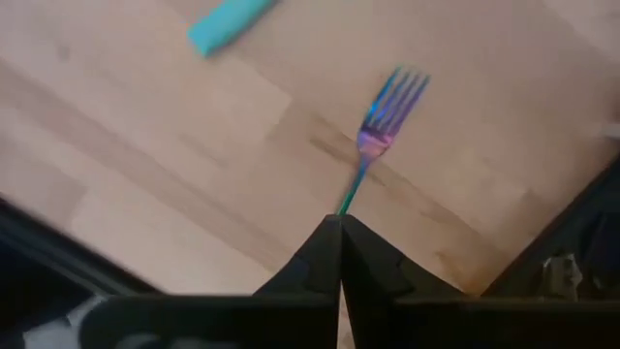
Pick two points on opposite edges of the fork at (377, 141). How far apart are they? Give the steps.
True span ≈ 2.3 cm
Edge pixels: (358, 130), (388, 148)
Apparent span = √((388 − 358)² + (148 − 130)²) = 35 px
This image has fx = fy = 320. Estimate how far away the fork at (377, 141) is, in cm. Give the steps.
Distance = focal length × true span ÷ apparent span = 320 × 2.3 ÷ 35 = 21.0 cm
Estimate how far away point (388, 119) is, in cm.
20.2
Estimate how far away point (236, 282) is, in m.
0.240
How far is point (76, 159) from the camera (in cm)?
22.5
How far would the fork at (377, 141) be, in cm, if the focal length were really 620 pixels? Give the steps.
Distance = focal length × true span ÷ apparent span = 620 × 2.3 ÷ 35 = 40.7 cm
